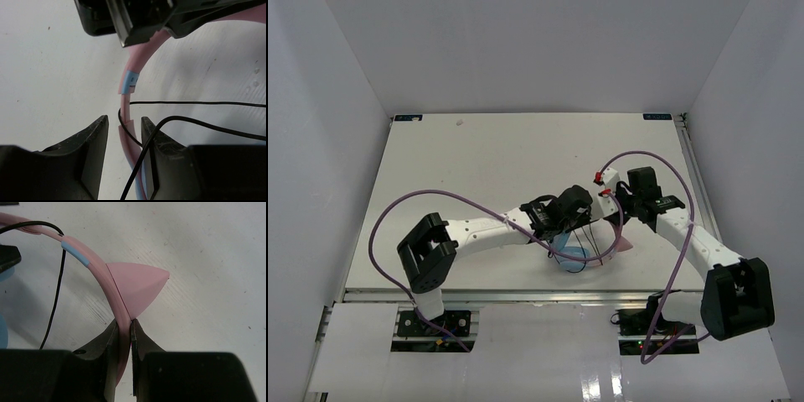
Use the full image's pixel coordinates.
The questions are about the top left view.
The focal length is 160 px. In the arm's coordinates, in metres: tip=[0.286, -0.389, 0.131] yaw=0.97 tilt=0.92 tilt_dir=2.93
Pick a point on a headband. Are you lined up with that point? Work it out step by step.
Headband: pixel (137, 62)
Spot straight below the gripper: (127, 119)
Gap right in the image ≈ 0.011 m
Gap up in the image ≈ 0.051 m
Image right, in the arm's axes = (cos(yaw), sin(yaw)) = (cos(0.97), sin(0.97)) = (0.565, 0.825)
Image up, in the arm's axes = (-sin(yaw), cos(yaw)) = (-0.825, 0.565)
Move = gap right * image right + gap up * image up = 0.011 * (0.565, 0.825) + 0.051 * (-0.825, 0.565) = (-0.036, 0.038) m
Goal = tip + move = (0.286, -0.389) + (-0.036, 0.038) = (0.250, -0.351) m
Distance to move = sqrt((-0.036)^2 + 0.038^2) = 0.052 m
Lined up (within 0.02 m)? 0.052 >= 0.02, so no
